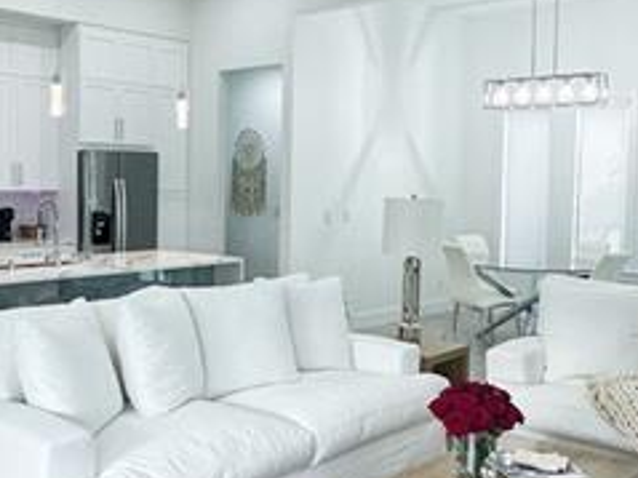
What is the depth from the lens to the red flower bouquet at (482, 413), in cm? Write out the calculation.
Edges: (430, 412), (521, 409)
True size parallel to the image plane ≈ 26.7 cm
Size in the image = √((521 − 430)² + (412 − 409)²) = 91 px
Focal length ≈ 840 px
Distance = focal length × true size ÷ size in the image = 840 × 26.7 ÷ 91 = 246.5 cm
